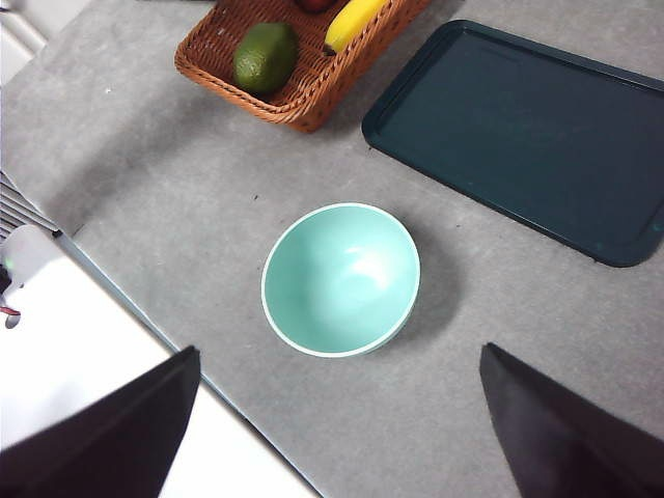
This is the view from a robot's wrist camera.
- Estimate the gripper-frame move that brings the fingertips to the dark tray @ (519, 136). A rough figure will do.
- 15 cm right; 2 cm up; 30 cm forward
